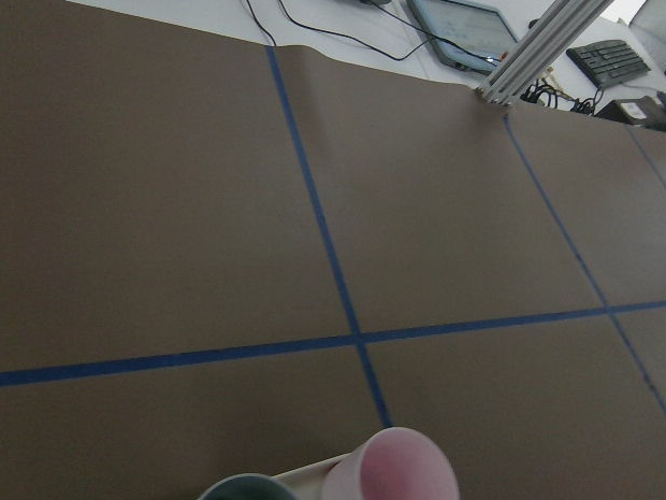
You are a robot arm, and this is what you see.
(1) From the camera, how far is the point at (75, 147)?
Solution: 44.3 centimeters.
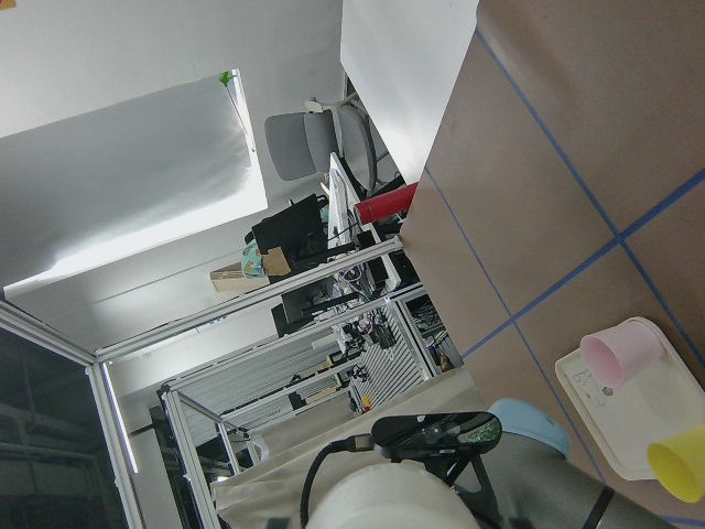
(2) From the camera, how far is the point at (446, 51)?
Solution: 111.0 centimeters.
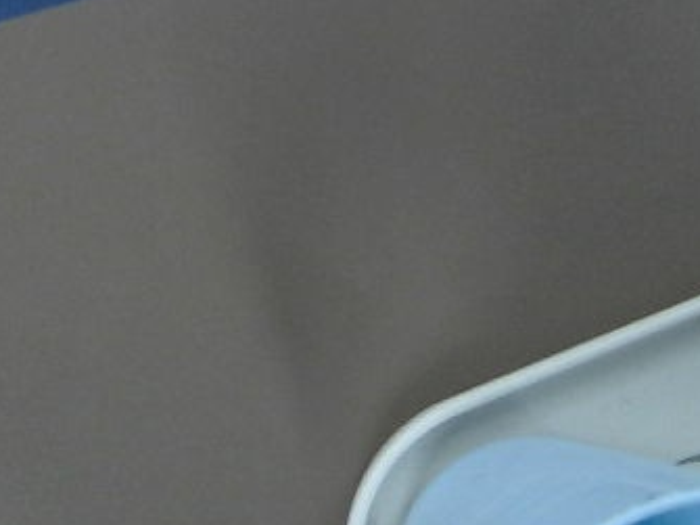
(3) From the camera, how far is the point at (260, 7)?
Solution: 20.7 centimeters.
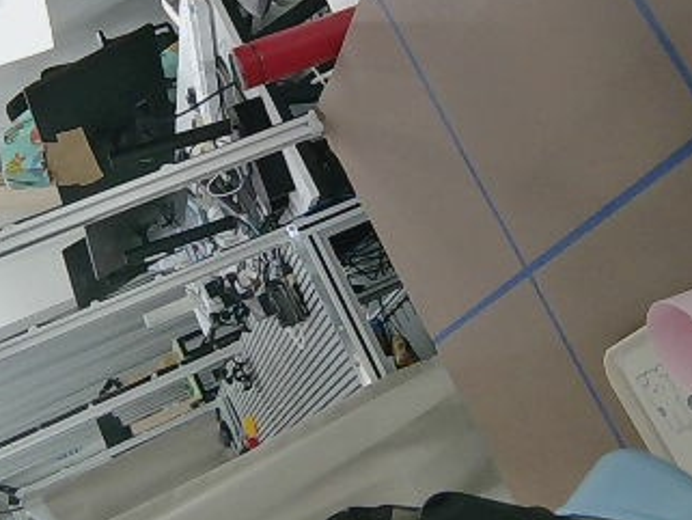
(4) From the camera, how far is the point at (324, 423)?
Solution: 199.1 centimeters.
